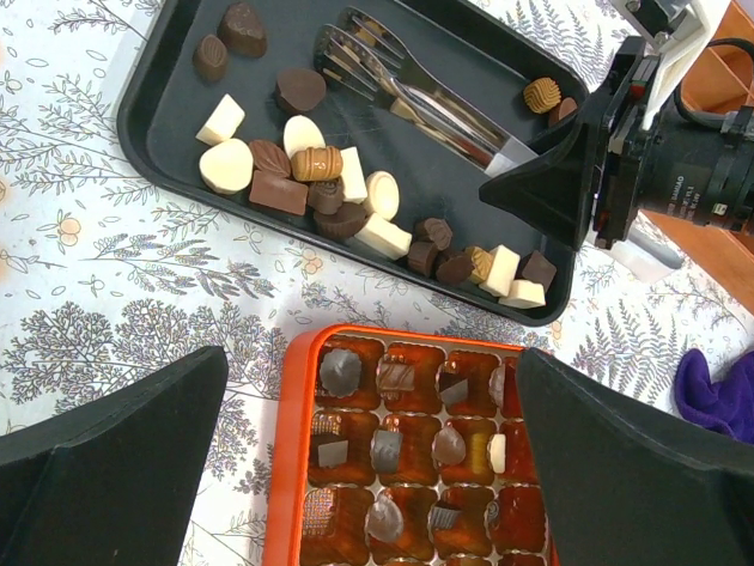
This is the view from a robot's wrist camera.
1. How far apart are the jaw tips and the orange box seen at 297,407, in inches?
approx 6.0 in
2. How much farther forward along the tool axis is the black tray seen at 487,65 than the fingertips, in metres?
Roughly 0.354 m ahead of the tips.
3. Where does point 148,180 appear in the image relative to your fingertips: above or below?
Point 148,180 appears above the fingertips in the image.
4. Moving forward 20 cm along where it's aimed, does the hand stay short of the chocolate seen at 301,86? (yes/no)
yes
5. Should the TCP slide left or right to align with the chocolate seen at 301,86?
From what I can see, left.
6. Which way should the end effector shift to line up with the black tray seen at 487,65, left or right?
Confirmed: right.
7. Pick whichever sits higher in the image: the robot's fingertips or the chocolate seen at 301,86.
The chocolate seen at 301,86 is higher in the image.
